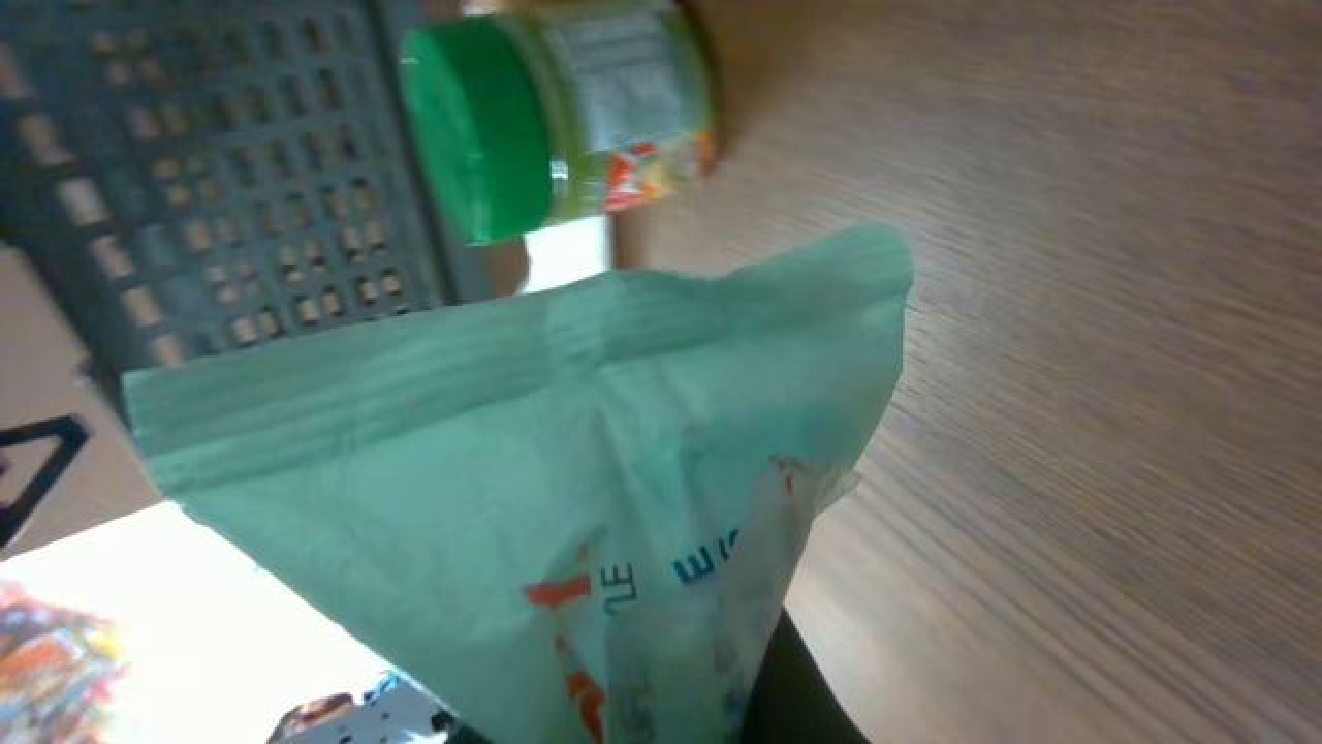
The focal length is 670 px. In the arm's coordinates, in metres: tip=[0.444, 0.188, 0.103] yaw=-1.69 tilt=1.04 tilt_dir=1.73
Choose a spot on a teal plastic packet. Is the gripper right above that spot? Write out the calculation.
Teal plastic packet: pixel (529, 474)
Going straight down, the gripper lands at: (1101, 371)
Gap right in the image: about -0.011 m
Gap up in the image: about 0.025 m, after correcting for the viewing angle (in raw pixels, the point is below the landing spot)
Image right, in the arm's axes = (cos(yaw), sin(yaw)) = (cos(-1.69), sin(-1.69)) = (-0.119, -0.993)
Image up, in the arm's axes = (-sin(yaw), cos(yaw)) = (0.993, -0.119)
Move = gap right * image right + gap up * image up = -0.011 * (-0.119, -0.993) + 0.025 * (0.993, -0.119) = (0.026, 0.008) m
Goal = tip + move = (0.444, 0.188) + (0.026, 0.008) = (0.470, 0.196) m
Length of the move = sqrt(0.026^2 + 0.008^2) = 0.027 m
Lined up (within 0.02 m)? 0.027 >= 0.02, so no
